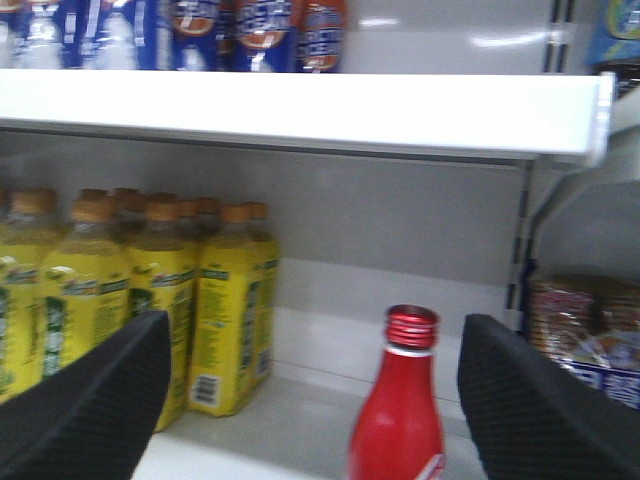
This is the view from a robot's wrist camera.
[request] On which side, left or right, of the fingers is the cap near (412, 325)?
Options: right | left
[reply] right
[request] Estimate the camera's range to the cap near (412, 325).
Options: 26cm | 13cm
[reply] 26cm
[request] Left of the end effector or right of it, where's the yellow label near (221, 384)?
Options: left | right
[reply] left
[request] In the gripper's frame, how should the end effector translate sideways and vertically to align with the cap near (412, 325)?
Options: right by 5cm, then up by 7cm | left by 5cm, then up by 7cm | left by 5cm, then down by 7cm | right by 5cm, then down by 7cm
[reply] right by 5cm, then down by 7cm
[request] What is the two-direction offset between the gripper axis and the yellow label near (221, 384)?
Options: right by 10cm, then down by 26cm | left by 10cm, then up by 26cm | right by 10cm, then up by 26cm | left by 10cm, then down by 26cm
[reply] left by 10cm, then down by 26cm
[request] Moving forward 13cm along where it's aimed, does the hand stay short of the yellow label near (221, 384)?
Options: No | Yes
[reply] Yes
